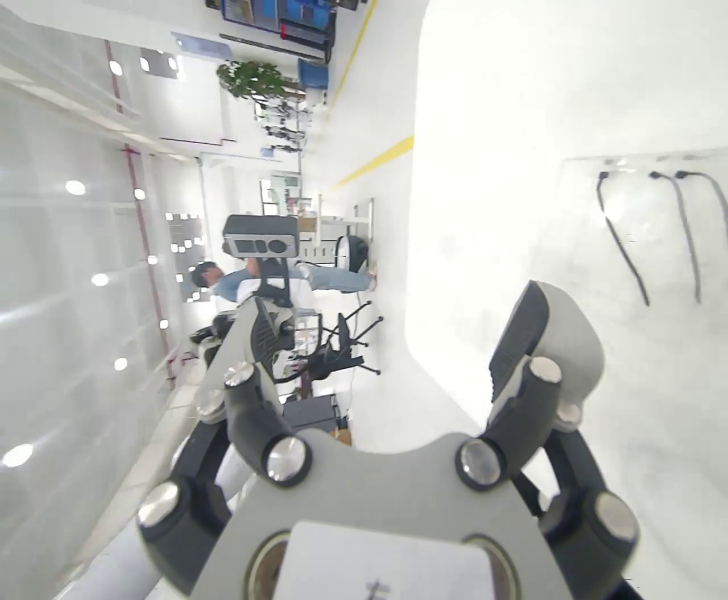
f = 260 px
Question: What's the depth of pixel (150, 437) in this frame (mm)? No need to be exact.
Answer: 5089

Question: which is deeper pixel (509, 137) or pixel (414, 226)
Answer: pixel (414, 226)

Question: How far is pixel (222, 171) from where the picture was taken (mm)? No need to be exact.
Answer: 6019

Question: Estimate the camera's range to pixel (115, 284). Report lengths in mm. No need to be exact.
Answer: 4729

Question: Need depth of pixel (219, 382) from the camera. Report lengths in mm. No need to be exact.
Answer: 79

Question: What is the direct line distance between pixel (222, 171) and pixel (219, 382) (mm)? No need to be exact.
Answer: 7550

Question: What is the distance between the camera and pixel (602, 558) (mm)? No need to be exact.
Answer: 52

